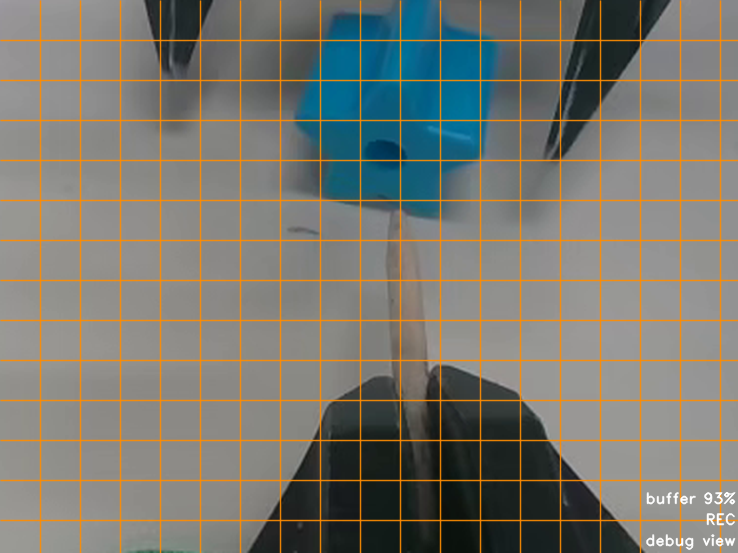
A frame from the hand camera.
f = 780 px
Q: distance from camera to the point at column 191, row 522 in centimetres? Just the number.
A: 11.5
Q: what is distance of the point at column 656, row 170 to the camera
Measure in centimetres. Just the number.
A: 16.3
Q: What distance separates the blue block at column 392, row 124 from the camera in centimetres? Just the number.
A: 13.3
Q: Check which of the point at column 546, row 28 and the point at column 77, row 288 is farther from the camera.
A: point at column 546, row 28
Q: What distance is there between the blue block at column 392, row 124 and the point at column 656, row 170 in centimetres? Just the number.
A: 6.2
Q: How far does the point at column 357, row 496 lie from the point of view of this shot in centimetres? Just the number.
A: 6.8
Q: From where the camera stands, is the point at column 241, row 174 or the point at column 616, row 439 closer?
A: point at column 616, row 439
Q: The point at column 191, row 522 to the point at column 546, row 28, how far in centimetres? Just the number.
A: 13.5
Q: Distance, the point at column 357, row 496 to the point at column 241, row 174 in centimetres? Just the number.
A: 9.8
